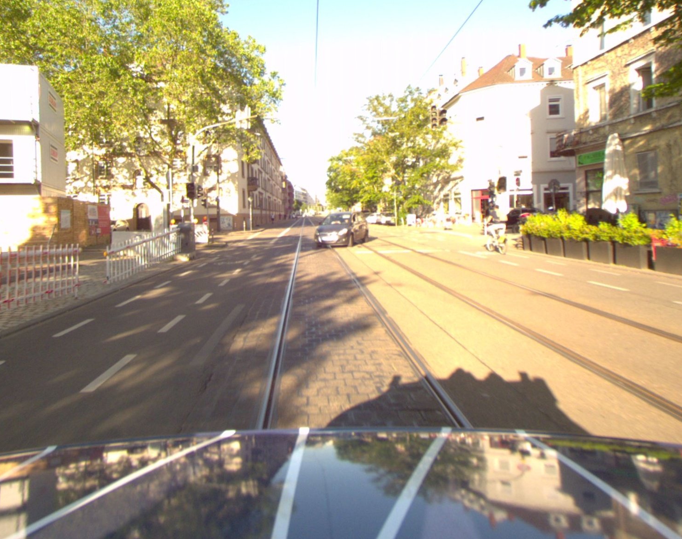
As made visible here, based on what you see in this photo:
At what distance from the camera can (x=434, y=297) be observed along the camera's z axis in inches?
322

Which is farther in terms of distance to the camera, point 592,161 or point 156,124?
point 156,124

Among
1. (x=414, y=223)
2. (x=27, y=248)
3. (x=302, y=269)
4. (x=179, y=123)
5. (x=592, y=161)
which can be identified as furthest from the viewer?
(x=414, y=223)

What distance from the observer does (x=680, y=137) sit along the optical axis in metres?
17.1

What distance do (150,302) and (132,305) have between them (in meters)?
0.40

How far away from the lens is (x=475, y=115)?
1476 inches

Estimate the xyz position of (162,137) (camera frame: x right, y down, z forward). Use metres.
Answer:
(-16.01, -11.74, 35.08)

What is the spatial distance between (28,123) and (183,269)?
11.9 metres

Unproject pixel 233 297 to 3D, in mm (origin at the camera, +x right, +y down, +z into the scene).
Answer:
(-2327, 573, 8903)

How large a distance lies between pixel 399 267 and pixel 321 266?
2.43 m

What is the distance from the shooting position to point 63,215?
59.8 feet

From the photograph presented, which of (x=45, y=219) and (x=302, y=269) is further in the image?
(x=45, y=219)

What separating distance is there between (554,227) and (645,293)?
6142 mm

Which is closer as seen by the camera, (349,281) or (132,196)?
(349,281)

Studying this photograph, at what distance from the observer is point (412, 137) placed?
125 ft

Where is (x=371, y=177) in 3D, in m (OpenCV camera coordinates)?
(3.85, -12.65, 57.01)

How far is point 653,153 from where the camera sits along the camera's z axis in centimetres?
1858

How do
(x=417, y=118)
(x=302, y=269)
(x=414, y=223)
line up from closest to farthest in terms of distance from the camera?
1. (x=302, y=269)
2. (x=417, y=118)
3. (x=414, y=223)

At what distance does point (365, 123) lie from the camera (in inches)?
1609

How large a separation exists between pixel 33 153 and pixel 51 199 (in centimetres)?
291

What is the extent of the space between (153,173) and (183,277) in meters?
31.6

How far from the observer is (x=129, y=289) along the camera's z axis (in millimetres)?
10342

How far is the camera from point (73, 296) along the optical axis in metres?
8.34
